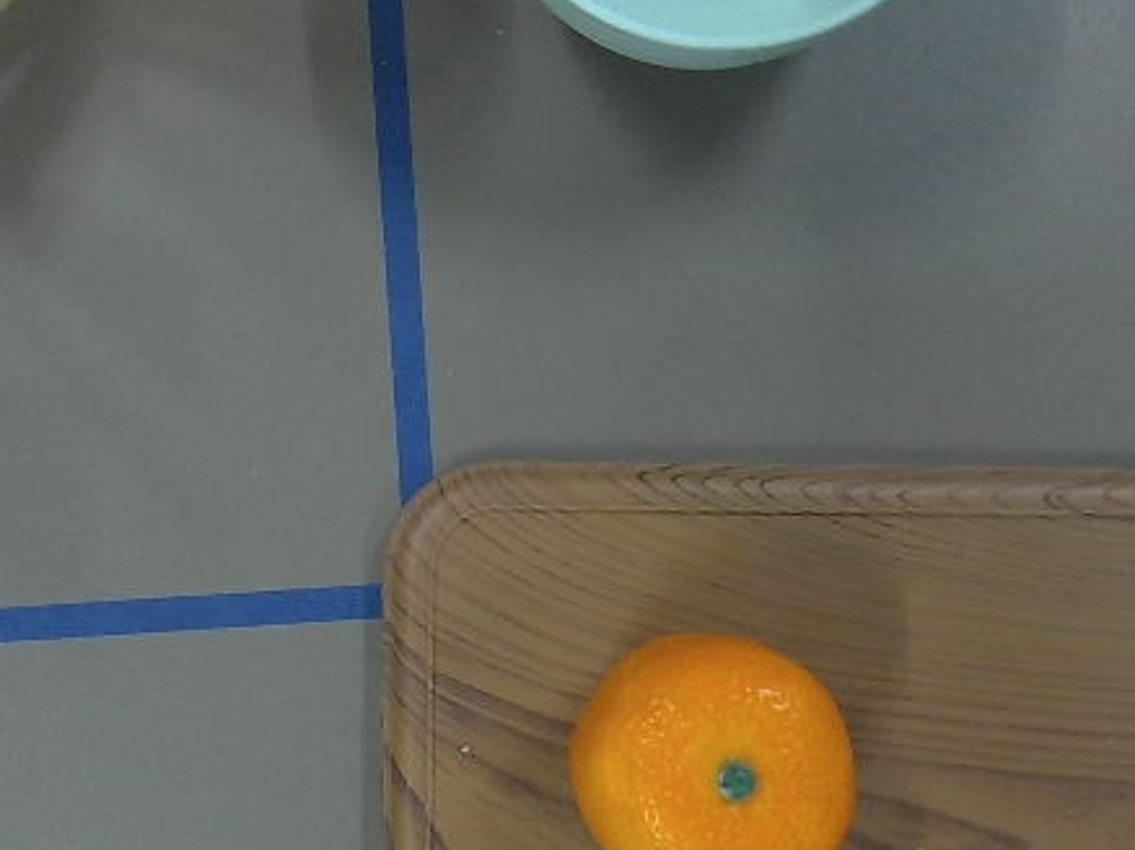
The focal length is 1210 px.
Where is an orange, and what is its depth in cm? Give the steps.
Location: (711, 755)
Opposite edges: (571, 773), (853, 773)
Apparent size = 853 - 571 = 282 px
True size ≈ 6.9 cm
Depth = focal length · true size / apparent size = 1210 · 6.9 / 282 = 29.6 cm
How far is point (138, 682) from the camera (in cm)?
34.9
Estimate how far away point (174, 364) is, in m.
0.35
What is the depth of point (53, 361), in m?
0.35
